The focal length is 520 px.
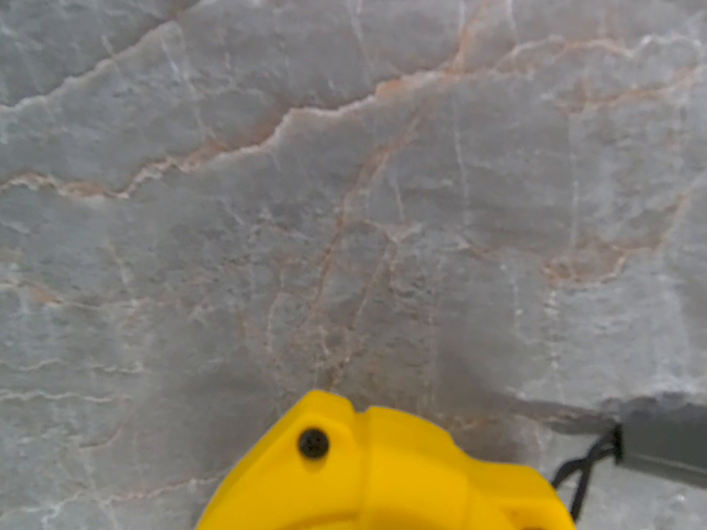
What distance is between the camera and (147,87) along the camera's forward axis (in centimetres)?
9.4

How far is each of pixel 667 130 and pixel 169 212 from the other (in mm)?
88

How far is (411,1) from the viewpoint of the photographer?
9.3 centimetres

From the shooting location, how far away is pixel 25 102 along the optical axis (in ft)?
0.31

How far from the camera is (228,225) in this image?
0.10 m

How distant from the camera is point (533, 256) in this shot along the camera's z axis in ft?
0.31

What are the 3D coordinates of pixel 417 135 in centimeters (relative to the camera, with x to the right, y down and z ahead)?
(1.1, -2.1, 9.4)

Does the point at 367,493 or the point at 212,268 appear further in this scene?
the point at 212,268

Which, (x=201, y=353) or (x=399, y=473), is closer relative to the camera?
(x=399, y=473)

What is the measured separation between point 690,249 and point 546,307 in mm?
27

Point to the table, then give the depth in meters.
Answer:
(81, 196), 0.095 meters

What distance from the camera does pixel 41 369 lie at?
9.6 cm

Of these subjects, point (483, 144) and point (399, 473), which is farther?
point (483, 144)

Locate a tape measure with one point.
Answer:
(355, 511)

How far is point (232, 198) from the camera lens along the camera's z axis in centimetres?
9.5

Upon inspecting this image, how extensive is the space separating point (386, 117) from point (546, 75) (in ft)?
0.09

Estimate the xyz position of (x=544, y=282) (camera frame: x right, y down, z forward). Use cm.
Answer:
(3.4, 0.3, 9.5)

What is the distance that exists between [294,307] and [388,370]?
0.02 metres

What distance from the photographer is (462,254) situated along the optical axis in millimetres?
95
